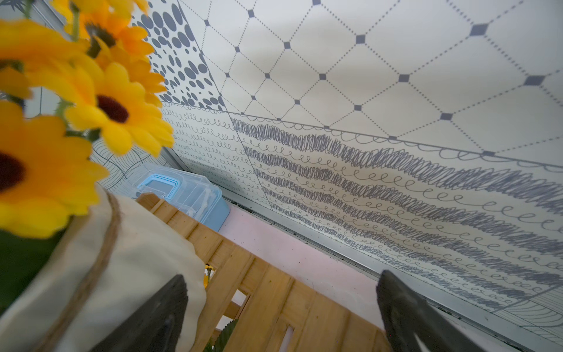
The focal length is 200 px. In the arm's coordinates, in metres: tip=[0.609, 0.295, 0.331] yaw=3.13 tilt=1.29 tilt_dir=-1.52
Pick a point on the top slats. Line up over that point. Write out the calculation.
Top slats: at (274, 289)
Where the gripper would land: (290, 302)
Offset right in the picture ≈ -0.009 m
Offset up in the picture ≈ 0.007 m
Picture right, in the arm's axes = (cos(yaw), sin(yaw)) = (cos(3.13), sin(3.13)) = (-1.000, 0.012)
Picture up, in the arm's axes = (-sin(yaw), cos(yaw)) = (-0.012, -1.000)
Move = offset right × picture right + offset up × picture up = -0.009 × (-1.000, 0.012) + 0.007 × (-0.012, -1.000) = (0.009, -0.007) m
Target = tip + move = (0.609, 0.295) + (0.009, -0.007) = (0.618, 0.288) m
Length of the move = √(0.009² + (-0.007)²) = 0.011 m
Lined up already (within 0.02 m)? 0.011 < 0.02, so yes
